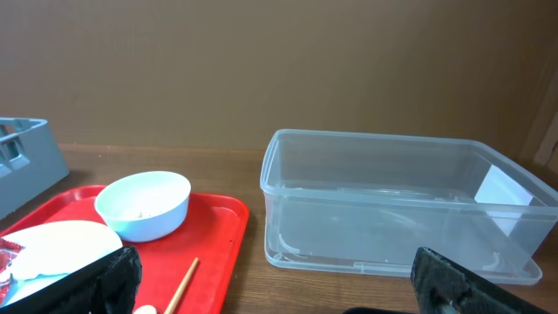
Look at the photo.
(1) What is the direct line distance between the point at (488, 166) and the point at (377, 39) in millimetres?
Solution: 290 mm.
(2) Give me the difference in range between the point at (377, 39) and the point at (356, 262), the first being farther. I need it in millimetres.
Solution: 200 mm.
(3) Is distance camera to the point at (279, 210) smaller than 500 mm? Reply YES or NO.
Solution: YES.
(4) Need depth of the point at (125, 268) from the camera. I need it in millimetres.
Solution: 85 mm.
